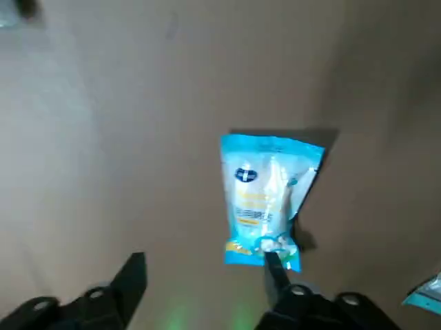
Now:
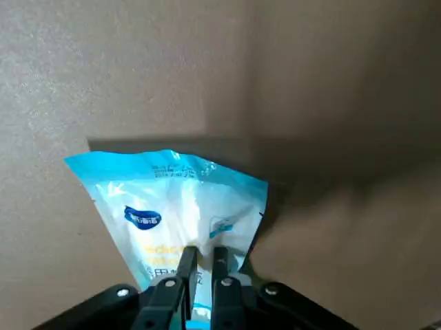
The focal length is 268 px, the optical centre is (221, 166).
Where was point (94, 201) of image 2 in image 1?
[222, 163]
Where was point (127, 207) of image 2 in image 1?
[239, 168]
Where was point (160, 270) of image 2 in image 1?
[248, 211]
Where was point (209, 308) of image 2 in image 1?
[272, 239]
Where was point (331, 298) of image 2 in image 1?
[346, 253]
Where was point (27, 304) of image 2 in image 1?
[139, 243]
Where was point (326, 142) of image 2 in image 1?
[348, 137]
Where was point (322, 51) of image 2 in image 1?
[348, 93]
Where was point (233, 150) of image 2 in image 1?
[300, 139]
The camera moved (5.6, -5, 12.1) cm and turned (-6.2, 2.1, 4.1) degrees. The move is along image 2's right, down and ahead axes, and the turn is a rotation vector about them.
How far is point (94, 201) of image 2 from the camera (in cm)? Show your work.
In image 1: (222, 163)
Lens distortion: small
Corrected for the turn = (222, 163) rotated by (6.2, -2.1, -4.1) degrees = (211, 134)
Parallax in x = 211 - 94 = 117 px
Pixels from centre = 211 - 221 = -10 px
Depth = (focal length · move right - pixels from centre · move ahead) / parallax = (268 · 5.6 - (-10) · 12.1) / 117 = (1500.8 - (-121)) / 117 = 1621.8 / 117 = 13.9 cm
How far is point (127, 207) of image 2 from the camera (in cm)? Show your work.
In image 1: (239, 168)
Lens distortion: small
Corrected for the turn = (239, 168) rotated by (6.2, -2.1, -4.1) degrees = (228, 138)
Parallax in x = 228 - 127 = 101 px
Pixels from centre = 228 - 221 = 7 px
Depth = (focal length · move right - pixels from centre · move ahead) / parallax = (268 · 5.6 - 7 · 12.1) / 101 = (1500.8 - 84.7) / 101 = 1416.1 / 101 = 14.0 cm
